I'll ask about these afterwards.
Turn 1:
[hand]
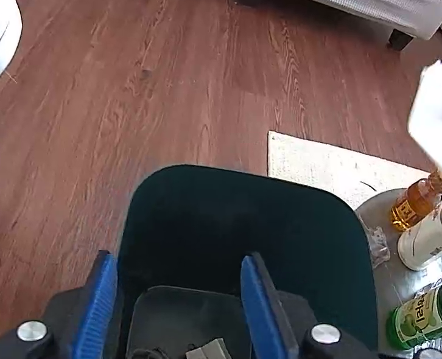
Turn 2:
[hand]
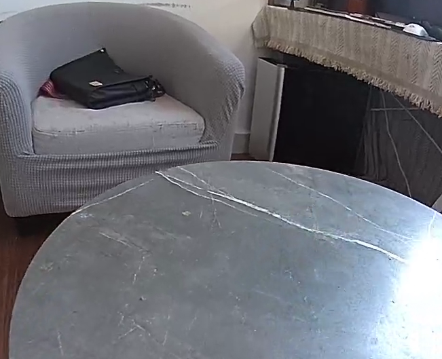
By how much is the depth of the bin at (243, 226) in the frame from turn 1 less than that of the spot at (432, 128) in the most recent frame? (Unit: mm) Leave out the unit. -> 1081
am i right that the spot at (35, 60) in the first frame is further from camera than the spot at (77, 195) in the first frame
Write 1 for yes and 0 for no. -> 1
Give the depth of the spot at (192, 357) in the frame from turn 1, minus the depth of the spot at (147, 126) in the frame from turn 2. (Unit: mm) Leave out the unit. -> -642
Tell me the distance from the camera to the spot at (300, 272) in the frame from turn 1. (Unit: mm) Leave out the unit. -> 425
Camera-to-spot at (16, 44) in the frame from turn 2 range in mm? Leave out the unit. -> 1073
